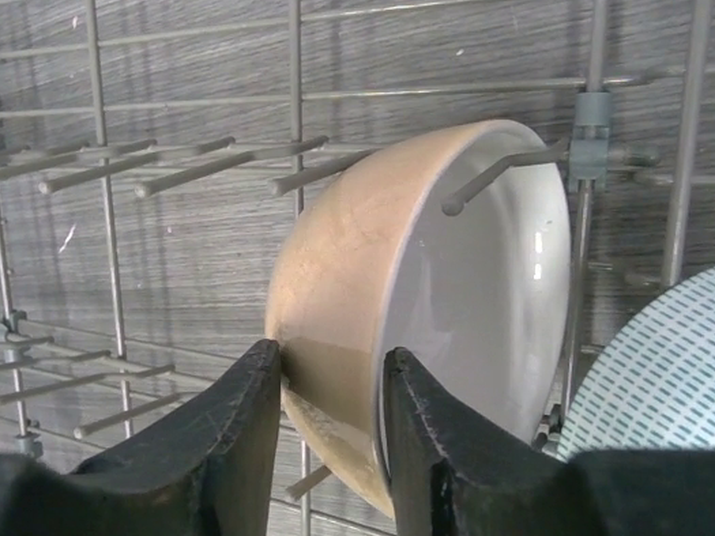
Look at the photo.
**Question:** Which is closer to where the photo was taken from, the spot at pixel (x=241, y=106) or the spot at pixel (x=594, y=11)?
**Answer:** spot at pixel (x=594, y=11)

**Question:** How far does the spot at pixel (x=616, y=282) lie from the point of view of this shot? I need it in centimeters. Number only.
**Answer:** 22.3

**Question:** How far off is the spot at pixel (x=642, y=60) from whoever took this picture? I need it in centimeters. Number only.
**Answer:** 20.6

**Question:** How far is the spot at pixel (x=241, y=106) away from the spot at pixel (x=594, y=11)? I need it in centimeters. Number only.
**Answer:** 15.5

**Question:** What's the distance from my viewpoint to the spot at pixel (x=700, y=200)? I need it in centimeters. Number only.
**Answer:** 20.6

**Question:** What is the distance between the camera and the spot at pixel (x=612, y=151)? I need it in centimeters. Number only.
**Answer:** 21.3

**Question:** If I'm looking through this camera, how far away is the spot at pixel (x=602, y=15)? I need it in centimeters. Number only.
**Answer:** 20.2

